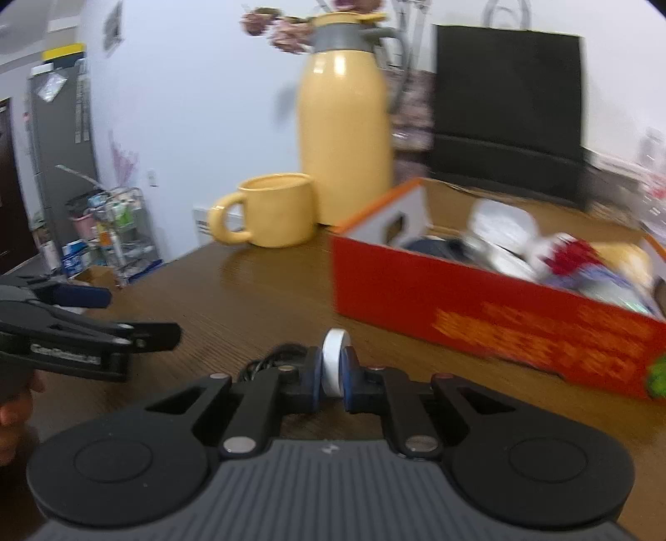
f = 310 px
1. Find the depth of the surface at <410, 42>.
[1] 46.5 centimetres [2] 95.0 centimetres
1
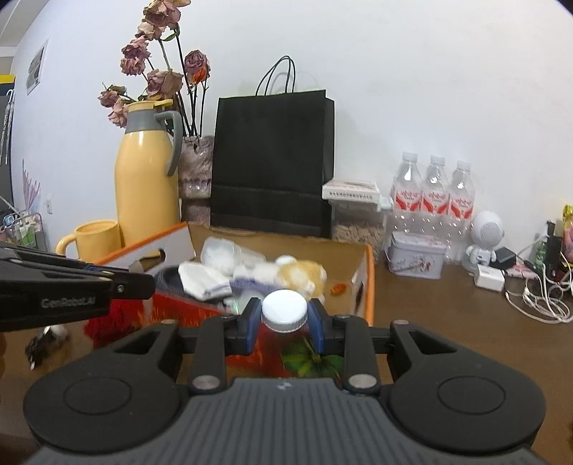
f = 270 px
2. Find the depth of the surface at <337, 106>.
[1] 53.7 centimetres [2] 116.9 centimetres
1
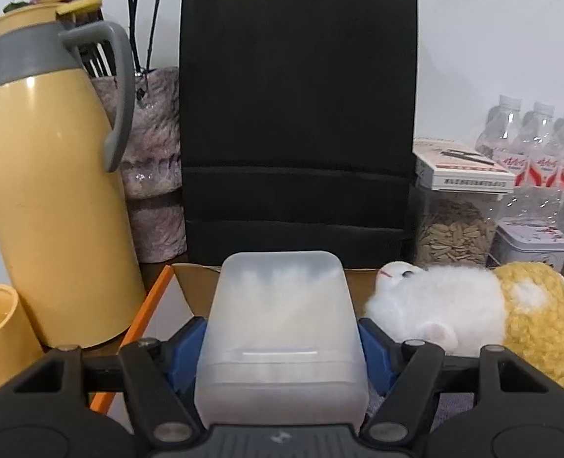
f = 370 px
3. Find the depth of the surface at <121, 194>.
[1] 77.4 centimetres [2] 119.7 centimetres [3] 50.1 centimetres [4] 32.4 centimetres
4
